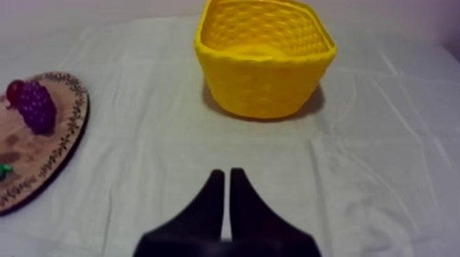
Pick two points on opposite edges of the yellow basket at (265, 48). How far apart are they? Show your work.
Real span ≈ 16.1 cm
Edges: (198, 59), (333, 59)
Span in the image = 333 - 198 = 135 px
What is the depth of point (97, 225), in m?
0.251
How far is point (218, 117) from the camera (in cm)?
36.7
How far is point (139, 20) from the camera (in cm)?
58.2
